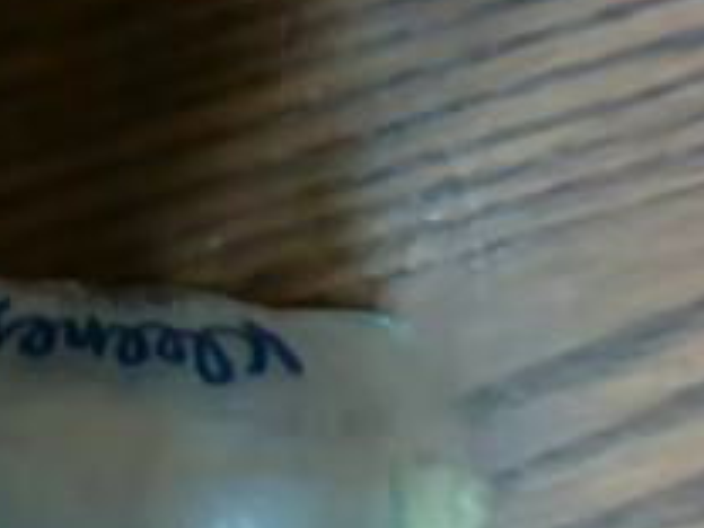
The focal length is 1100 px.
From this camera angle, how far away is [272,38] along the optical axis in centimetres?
7.9

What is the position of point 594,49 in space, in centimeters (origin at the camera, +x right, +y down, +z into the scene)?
(1.6, -1.5, 8.7)

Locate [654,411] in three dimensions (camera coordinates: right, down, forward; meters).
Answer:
(0.026, 0.014, 0.108)

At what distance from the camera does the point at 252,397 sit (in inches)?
2.93

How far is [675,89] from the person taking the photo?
0.297 feet

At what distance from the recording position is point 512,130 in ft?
0.289

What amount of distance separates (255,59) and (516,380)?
0.127ft

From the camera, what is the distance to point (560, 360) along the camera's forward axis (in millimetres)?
101

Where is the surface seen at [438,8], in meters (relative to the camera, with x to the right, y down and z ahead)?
(0.005, -0.017, 0.081)

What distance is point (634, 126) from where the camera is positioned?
9.1 centimetres

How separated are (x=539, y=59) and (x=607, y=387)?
33 millimetres

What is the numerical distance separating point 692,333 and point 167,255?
4.7 cm

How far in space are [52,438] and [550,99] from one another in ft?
0.145

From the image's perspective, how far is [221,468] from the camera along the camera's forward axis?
0.071m

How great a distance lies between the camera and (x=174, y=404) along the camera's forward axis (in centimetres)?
7.2

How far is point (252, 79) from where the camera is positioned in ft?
0.261

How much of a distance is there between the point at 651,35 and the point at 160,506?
0.159 ft
